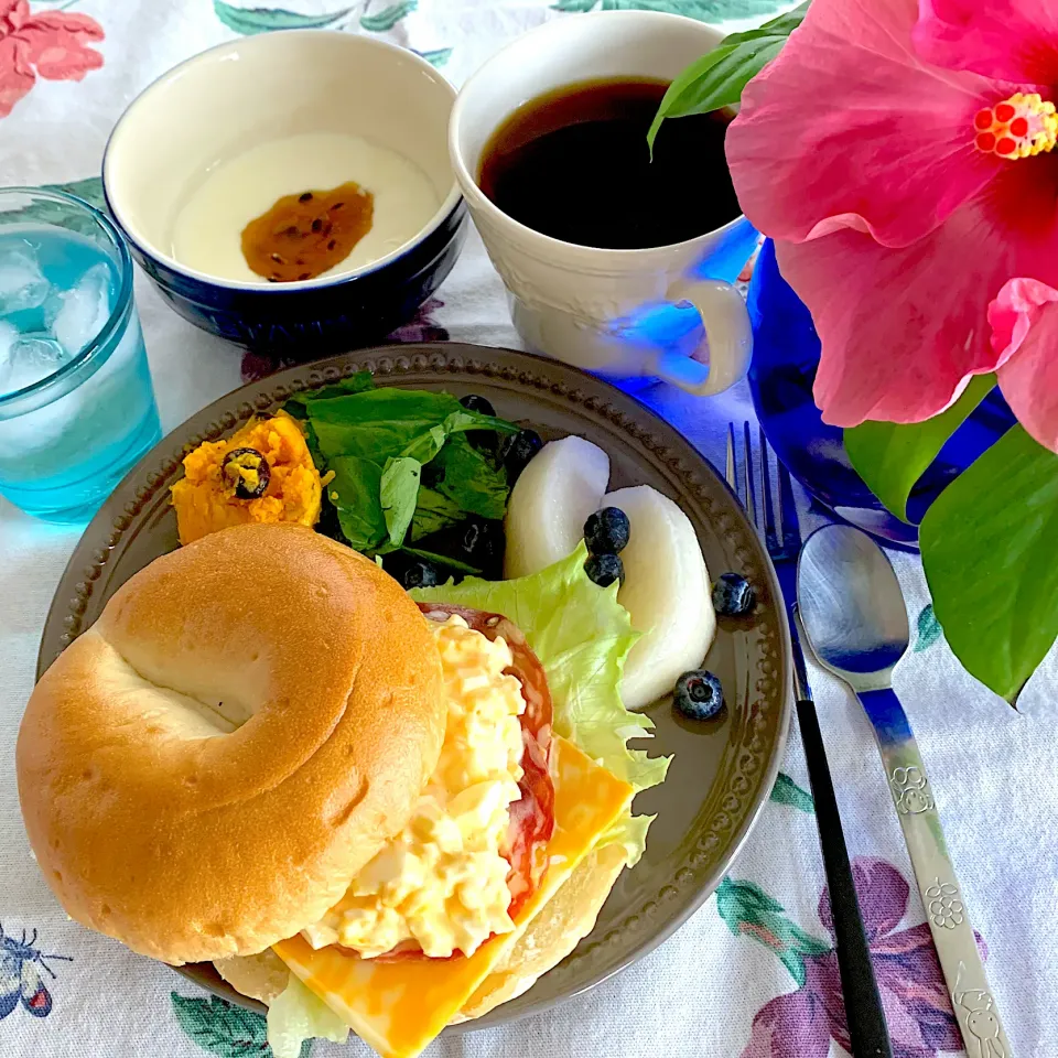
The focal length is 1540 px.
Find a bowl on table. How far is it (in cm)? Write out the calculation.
Location: (288, 152)
Edges: (106, 185), (456, 185)
Apparent size = 456 - 106 = 350 px
True size ≈ 11.5 cm
Depth = focal length * true size / apparent size = 1540 * 11.5 / 350 = 50.6 cm
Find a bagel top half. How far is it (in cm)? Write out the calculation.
Location: (228, 744)
Edges: (73, 916), (384, 575)
Apparent size = sqrt((384 - 73)^2 + (916 - 575)^2) = 462 px
True size ≈ 10.9 cm
Depth = focal length * true size / apparent size = 1540 * 10.9 / 462 = 36.3 cm
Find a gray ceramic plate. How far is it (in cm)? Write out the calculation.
Location: (638, 453)
Edges: (214, 403), (770, 789)
Apparent size = sqrt((770 - 214)^2 + (789 - 403)^2) = 677 px
True size ≈ 19.2 cm
Depth = focal length * true size / apparent size = 1540 * 19.2 / 677 = 43.7 cm
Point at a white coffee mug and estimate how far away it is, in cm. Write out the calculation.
Location: (601, 279)
Edges: (541, 28), (657, 375)
Apparent size = sqrt((657 - 541)^2 + (375 - 28)^2) = 366 px
True size ≈ 10.5 cm
Depth = focal length * true size / apparent size = 1540 * 10.5 / 366 = 44.2 cm
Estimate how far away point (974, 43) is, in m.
0.282
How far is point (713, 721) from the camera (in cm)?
41.5
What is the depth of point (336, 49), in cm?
51.3
